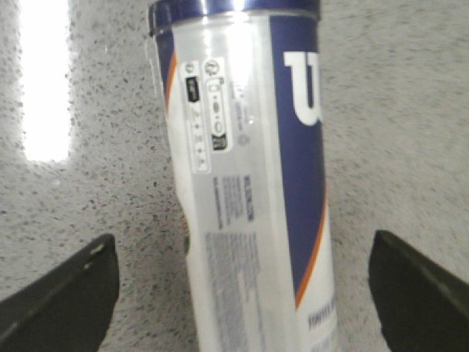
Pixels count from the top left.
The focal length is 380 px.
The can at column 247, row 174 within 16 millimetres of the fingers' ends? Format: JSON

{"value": false}

